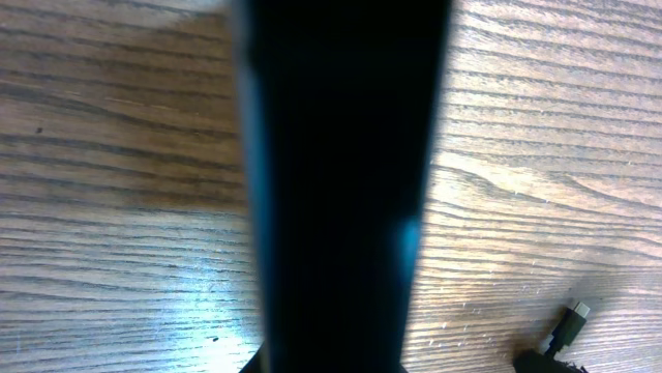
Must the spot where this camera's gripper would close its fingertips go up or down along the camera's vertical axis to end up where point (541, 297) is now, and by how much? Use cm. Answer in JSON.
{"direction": "down", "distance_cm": 3.0}

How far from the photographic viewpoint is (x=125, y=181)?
0.100m

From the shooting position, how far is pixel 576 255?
0.193 metres

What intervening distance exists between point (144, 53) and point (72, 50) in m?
0.017

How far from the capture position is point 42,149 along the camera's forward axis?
91 mm

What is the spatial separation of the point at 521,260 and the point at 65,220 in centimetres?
19.7

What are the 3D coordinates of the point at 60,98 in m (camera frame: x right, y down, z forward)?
(-0.073, -0.024, 0.089)

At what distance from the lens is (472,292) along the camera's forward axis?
0.170 meters

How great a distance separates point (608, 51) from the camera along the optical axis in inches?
6.13

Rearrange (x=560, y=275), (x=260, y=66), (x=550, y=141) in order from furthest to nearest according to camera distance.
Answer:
(x=560, y=275), (x=550, y=141), (x=260, y=66)

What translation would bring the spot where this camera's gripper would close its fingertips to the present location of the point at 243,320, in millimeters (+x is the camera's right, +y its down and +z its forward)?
(-33, 17, 32)

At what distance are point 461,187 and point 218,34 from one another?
11.2cm

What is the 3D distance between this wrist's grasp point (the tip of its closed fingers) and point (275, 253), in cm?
3.6

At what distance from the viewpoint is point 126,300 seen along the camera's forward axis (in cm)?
11.0

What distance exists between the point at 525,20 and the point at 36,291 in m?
0.197

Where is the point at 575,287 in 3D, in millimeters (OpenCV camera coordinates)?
(148, 61, 203)

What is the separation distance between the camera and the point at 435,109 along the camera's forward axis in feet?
0.429

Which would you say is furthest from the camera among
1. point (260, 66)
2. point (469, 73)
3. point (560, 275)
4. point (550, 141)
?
point (560, 275)

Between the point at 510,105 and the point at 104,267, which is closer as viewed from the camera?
the point at 104,267

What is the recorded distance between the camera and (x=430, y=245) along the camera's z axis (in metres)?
0.150

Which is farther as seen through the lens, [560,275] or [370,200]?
[560,275]

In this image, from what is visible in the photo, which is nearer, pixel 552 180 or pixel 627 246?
pixel 552 180

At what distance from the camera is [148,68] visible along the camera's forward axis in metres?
0.094

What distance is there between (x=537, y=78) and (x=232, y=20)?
0.419 feet

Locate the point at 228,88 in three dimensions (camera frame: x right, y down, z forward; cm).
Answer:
(-3.2, -3.0, 10.3)

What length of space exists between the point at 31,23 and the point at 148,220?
0.058 metres

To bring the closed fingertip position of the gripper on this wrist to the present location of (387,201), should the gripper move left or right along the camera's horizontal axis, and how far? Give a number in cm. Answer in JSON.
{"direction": "right", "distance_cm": 2.3}
